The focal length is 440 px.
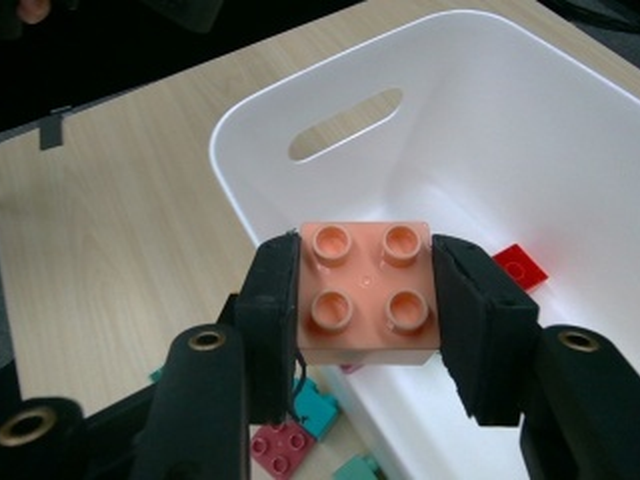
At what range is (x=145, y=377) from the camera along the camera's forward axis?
11.71 inches

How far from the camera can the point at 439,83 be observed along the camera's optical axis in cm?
27.5

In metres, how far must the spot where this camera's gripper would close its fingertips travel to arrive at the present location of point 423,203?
0.24

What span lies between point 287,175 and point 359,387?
14.3 cm

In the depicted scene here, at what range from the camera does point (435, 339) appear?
93mm

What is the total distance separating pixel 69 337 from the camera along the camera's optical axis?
316 mm

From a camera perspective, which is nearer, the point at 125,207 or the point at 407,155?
the point at 407,155

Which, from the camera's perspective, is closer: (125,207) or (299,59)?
(125,207)

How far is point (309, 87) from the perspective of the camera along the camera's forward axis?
229 mm

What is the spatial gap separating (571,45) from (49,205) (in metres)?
0.53

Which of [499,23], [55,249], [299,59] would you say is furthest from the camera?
[299,59]

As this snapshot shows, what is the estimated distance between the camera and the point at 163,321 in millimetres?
318

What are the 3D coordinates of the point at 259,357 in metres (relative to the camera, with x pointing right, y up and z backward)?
(-0.010, -0.019, -0.072)

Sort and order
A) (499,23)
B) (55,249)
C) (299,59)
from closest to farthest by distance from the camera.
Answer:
(499,23) → (55,249) → (299,59)

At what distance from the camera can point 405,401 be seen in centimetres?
27.4

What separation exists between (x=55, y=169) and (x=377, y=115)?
302 mm

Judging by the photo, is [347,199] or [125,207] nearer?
[347,199]

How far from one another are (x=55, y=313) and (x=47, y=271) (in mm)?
40

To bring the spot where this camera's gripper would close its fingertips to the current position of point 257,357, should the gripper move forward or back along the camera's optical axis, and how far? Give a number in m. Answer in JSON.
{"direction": "back", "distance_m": 0.041}

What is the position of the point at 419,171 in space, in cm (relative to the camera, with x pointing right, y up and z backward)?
(7.8, 5.4, -33.9)

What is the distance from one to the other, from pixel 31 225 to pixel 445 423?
0.36 m

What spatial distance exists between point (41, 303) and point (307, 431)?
0.23m

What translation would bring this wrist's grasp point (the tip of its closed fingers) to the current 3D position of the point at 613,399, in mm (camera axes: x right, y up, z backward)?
(26, -14, 58)

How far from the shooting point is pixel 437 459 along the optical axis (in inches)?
10.08

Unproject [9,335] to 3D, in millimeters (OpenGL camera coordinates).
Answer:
(-706, -216, -992)

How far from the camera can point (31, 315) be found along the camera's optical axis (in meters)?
0.33

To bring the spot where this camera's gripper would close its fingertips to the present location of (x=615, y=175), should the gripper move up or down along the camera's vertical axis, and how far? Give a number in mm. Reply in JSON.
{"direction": "up", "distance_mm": 40}
